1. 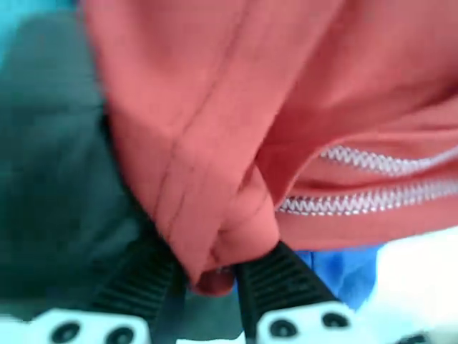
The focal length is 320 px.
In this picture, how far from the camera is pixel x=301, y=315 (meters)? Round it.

0.08 m

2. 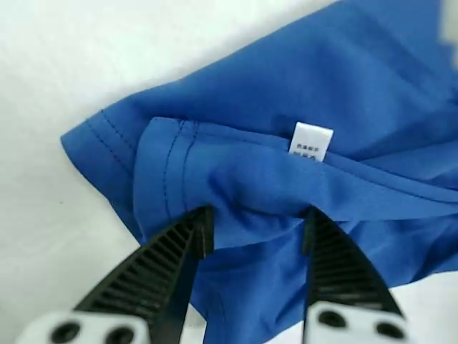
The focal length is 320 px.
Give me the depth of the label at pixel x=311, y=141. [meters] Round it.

0.13 m

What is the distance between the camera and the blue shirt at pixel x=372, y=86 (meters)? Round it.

0.13 m

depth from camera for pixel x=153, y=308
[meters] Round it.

0.08 m

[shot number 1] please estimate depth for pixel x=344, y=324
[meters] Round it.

0.08 m

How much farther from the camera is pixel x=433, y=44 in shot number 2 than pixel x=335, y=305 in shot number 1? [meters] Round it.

0.05 m

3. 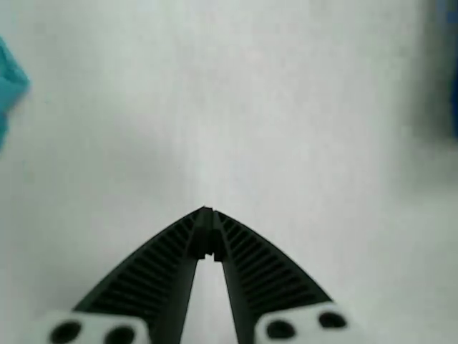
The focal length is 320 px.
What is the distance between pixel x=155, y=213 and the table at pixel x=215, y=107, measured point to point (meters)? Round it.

0.07 m

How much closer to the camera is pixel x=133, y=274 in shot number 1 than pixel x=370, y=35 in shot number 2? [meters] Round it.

0.03 m

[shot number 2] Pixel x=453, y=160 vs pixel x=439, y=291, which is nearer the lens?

pixel x=453, y=160

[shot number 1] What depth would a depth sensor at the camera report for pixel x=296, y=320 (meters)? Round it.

0.07 m

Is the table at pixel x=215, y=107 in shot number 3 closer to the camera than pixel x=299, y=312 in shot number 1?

no

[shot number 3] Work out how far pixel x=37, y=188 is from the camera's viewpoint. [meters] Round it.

0.19 m

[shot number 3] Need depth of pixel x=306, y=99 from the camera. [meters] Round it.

0.16 m

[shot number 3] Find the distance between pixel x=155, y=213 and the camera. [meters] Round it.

0.18 m

